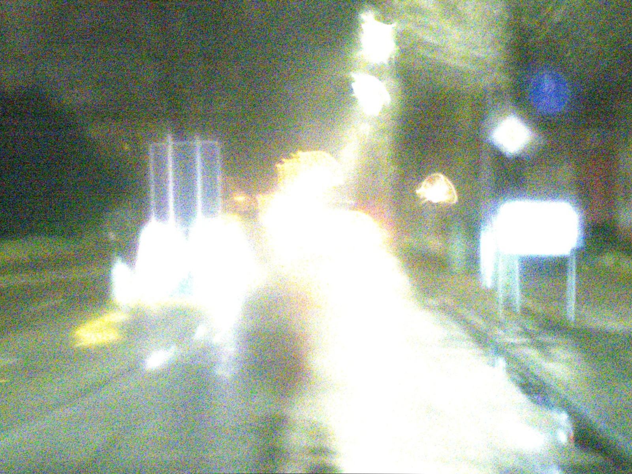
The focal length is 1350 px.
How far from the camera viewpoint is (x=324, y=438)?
9.89 metres

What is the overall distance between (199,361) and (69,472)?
1677cm

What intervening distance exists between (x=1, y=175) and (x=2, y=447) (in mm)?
49172

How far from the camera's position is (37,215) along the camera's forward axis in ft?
185

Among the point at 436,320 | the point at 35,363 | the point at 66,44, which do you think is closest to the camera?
the point at 35,363

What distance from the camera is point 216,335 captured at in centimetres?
2509

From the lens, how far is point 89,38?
4279 centimetres

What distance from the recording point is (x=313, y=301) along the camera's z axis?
24.8m

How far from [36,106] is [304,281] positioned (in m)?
38.2

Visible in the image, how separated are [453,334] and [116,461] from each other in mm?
10609

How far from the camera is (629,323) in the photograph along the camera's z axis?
18695 millimetres

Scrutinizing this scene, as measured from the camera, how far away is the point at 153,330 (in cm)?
2515

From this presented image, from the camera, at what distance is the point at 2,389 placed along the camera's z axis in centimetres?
1207

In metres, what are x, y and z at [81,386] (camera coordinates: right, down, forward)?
(-2.16, 1.37, 12.46)

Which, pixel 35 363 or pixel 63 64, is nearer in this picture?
pixel 35 363

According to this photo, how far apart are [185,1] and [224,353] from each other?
66.2 ft

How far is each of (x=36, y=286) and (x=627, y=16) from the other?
15.0 metres

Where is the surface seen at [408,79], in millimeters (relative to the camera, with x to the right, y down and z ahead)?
(1297, -2187, 19005)

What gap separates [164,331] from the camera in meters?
25.2

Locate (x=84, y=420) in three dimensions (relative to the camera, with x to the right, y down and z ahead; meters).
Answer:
(-1.78, 1.40, 10.39)

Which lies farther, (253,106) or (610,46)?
(253,106)

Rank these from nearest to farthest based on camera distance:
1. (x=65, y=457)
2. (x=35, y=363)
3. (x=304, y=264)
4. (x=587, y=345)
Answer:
(x=65, y=457) → (x=35, y=363) → (x=587, y=345) → (x=304, y=264)

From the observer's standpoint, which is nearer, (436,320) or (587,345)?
(587,345)
